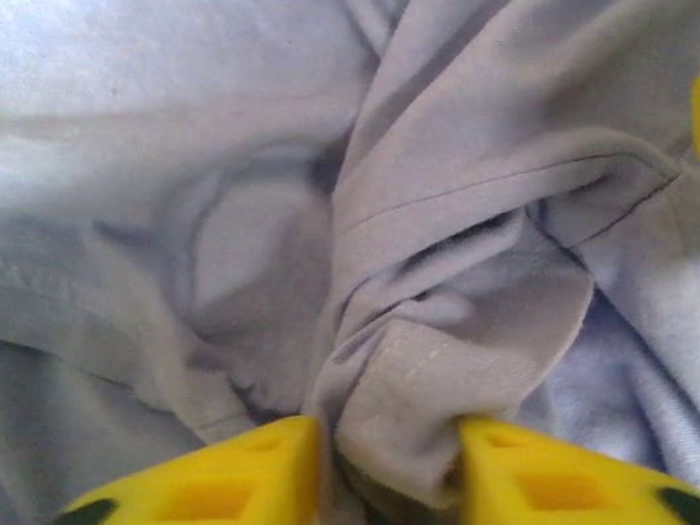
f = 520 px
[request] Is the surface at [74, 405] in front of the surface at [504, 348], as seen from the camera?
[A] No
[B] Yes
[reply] A
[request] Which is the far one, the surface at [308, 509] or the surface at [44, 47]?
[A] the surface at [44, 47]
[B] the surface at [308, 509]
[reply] A
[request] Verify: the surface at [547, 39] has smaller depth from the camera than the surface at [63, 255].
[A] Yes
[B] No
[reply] A
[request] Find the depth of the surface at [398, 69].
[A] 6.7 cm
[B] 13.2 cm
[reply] B
